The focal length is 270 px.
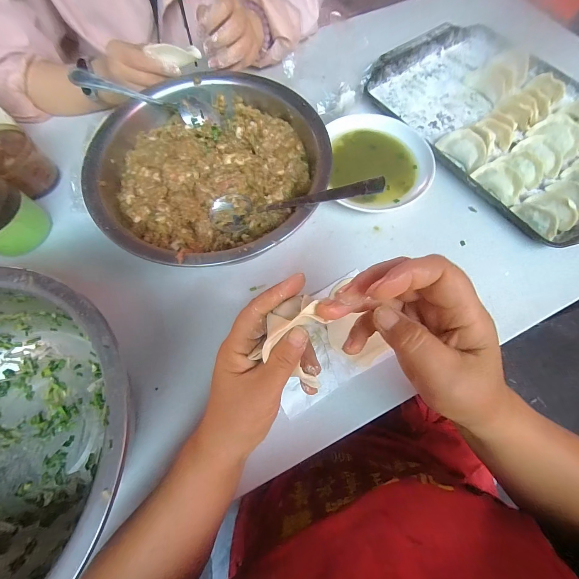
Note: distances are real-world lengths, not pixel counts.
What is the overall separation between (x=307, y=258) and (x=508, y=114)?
1.319 feet

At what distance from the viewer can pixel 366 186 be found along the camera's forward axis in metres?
0.240

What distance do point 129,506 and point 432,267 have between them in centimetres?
31.1

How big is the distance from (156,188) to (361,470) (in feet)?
1.421

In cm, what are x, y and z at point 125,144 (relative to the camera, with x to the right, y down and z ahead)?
(-19.9, -17.6, 33.0)

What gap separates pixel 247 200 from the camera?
31.7 cm

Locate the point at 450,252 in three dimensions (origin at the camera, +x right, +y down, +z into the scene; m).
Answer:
(0.212, -0.048, 0.360)

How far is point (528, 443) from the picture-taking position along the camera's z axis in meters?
0.189

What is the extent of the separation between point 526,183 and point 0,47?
2.581ft

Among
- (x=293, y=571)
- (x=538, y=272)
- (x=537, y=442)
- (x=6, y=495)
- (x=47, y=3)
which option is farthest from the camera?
(x=47, y=3)

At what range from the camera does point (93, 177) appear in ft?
0.952

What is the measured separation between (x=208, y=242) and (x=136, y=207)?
3.41 inches

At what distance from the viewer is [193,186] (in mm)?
323

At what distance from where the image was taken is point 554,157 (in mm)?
381

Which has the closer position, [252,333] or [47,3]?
[252,333]

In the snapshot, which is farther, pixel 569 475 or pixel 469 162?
pixel 469 162

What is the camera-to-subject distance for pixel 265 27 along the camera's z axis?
0.427 m

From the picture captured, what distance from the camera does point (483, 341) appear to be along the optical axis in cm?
15.7

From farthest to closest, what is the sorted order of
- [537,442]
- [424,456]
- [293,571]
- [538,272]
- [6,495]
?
[424,456], [538,272], [6,495], [293,571], [537,442]

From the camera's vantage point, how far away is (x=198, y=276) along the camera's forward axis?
1.164 feet

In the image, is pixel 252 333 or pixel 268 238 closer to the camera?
pixel 252 333

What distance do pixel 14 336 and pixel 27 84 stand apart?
384mm

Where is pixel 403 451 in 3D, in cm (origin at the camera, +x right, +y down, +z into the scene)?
(16.8, 23.8, 40.2)
